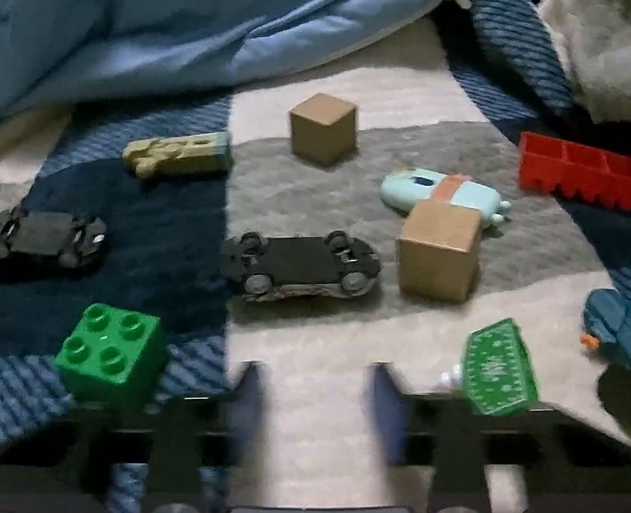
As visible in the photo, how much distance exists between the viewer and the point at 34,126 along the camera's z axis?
0.31 m

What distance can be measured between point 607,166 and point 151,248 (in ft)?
0.79

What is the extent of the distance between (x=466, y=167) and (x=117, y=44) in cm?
25.4

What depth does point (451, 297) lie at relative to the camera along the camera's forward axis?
191mm

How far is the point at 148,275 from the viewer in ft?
0.68

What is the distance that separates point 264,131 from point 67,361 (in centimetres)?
19.5

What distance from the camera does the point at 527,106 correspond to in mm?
309

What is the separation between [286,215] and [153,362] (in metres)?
0.10

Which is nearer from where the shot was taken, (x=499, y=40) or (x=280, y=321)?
(x=280, y=321)

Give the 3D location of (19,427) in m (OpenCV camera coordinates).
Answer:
(-0.110, 0.063, 0.146)

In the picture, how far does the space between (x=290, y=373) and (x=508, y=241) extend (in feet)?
0.39

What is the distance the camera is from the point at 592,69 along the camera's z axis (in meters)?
0.24

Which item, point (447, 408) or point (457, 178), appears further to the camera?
point (457, 178)

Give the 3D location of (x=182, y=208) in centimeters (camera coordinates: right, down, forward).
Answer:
(-6.9, -2.6, 24.6)

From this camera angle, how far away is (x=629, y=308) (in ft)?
0.52

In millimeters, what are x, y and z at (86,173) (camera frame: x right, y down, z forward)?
(-141, -52, 271)

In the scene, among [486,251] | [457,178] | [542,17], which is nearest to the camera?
[486,251]

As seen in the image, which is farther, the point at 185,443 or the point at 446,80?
the point at 446,80

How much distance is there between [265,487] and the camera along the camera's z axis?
5.31 inches

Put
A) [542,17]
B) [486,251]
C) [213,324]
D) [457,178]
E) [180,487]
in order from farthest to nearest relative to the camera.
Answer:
[542,17] → [457,178] → [486,251] → [213,324] → [180,487]

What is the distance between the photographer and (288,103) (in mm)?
322

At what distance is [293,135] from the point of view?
0.27 m

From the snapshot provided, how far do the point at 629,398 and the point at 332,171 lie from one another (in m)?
0.19
